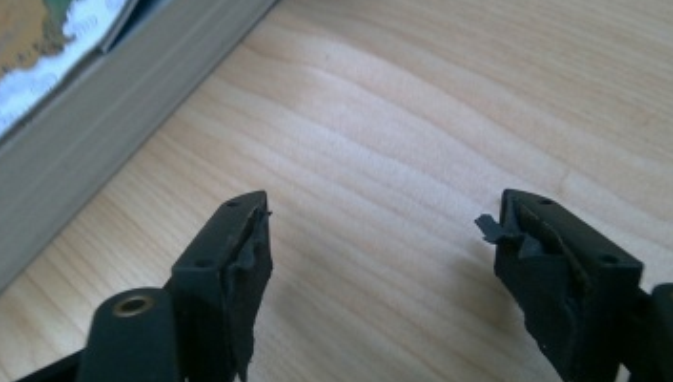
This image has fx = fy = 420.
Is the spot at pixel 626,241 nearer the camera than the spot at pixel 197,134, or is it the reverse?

The spot at pixel 626,241.

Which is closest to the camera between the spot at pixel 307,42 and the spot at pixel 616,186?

The spot at pixel 616,186.

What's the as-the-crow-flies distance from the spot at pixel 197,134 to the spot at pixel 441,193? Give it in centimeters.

8.1 cm.

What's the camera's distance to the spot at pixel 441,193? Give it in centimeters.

12.1 cm.

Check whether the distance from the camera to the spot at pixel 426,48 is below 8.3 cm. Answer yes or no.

No.

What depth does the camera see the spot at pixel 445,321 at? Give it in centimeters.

10.7 cm.

